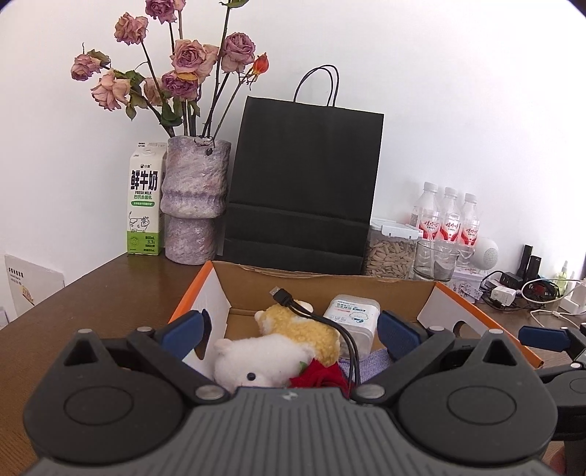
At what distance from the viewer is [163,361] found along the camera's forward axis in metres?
0.07

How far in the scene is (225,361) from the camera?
0.20 meters

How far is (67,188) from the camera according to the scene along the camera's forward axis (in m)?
0.57

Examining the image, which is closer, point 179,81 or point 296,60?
point 179,81

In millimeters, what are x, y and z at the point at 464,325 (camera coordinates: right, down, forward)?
(230, 107, 300)

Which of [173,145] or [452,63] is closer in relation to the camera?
[173,145]

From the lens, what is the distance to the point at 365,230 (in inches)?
18.79

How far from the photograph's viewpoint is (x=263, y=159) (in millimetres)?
461

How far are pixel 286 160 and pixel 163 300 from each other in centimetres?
30.5

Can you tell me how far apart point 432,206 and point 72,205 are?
93.1 centimetres

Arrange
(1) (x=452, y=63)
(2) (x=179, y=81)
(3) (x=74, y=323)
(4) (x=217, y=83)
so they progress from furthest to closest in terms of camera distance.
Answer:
1. (1) (x=452, y=63)
2. (4) (x=217, y=83)
3. (2) (x=179, y=81)
4. (3) (x=74, y=323)

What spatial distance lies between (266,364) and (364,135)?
401 millimetres

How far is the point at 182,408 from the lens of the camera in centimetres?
5.0

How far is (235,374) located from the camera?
0.19 metres

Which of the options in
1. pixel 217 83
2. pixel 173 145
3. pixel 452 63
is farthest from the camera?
pixel 452 63

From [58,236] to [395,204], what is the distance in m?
0.95

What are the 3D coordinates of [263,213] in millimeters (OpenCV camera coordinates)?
(-49, -56, 479)

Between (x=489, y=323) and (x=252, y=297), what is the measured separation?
29.9cm

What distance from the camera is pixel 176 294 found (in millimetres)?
381

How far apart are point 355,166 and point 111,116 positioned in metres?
0.61

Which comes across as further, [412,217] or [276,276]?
[412,217]

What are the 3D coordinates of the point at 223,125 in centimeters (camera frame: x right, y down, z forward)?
(-14.6, -25.9, 53.9)

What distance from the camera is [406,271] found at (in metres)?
0.50
